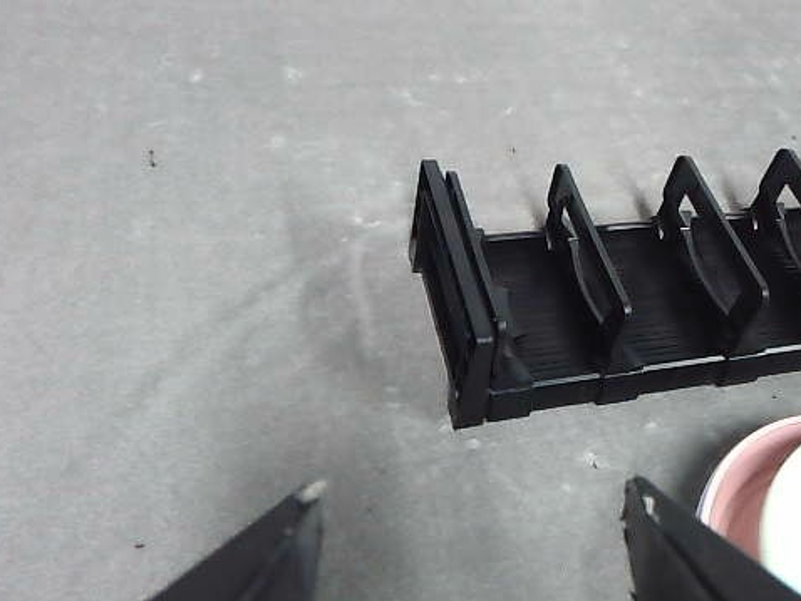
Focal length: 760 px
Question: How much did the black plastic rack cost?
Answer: Can't tell from the photo.

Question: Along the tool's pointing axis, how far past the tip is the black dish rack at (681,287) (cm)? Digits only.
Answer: 32.9

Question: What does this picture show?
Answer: A black slotted rack sits on a grey surface, with part of a pink round item holding something white at the lower right and two dark gripper fingers at the bottom edge.

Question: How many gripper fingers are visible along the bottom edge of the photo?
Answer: There are two gripper fingers visible.

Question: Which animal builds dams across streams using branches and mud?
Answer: The beaver

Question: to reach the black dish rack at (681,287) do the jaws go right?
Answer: Yes.

